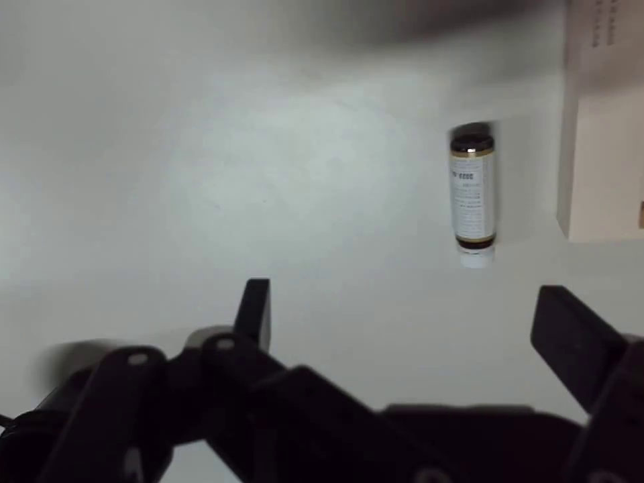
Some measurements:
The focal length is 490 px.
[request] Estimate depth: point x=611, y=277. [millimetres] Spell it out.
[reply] three hundred fifty-eight millimetres
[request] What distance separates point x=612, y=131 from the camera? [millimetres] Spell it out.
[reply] three hundred millimetres
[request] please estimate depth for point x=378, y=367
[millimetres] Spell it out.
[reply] three hundred ninety-nine millimetres
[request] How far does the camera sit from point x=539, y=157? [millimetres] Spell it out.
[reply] three hundred eighteen millimetres
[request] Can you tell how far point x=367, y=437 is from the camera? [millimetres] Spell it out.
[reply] seventy-eight millimetres
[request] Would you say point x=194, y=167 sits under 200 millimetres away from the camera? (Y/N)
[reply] N
